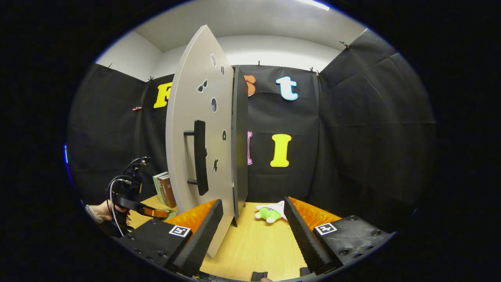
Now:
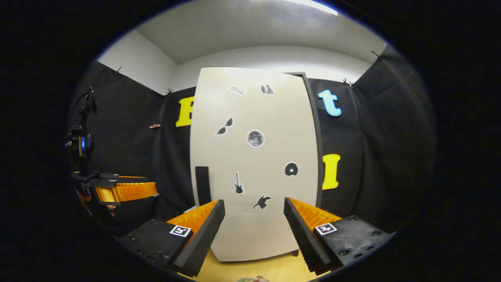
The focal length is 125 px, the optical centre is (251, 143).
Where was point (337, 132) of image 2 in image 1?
[290, 115]
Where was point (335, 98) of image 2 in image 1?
[294, 84]
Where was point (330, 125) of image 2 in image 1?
[285, 108]
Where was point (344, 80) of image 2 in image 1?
[311, 69]
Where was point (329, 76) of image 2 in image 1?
[295, 65]
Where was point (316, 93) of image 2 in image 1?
[275, 78]
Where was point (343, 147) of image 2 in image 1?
[296, 129]
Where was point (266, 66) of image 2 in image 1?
[235, 51]
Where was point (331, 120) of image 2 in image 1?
[286, 103]
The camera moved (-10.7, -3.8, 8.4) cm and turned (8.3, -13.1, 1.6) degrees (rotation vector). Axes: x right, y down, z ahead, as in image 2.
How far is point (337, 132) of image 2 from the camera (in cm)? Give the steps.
Match in image 1: (290, 115)
Lens distortion: too large to triangulate
Depth by eye ≈ 78.7 cm
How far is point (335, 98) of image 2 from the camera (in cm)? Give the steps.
Match in image 1: (294, 84)
Lens distortion: too large to triangulate
Depth by eye ≈ 81.1 cm
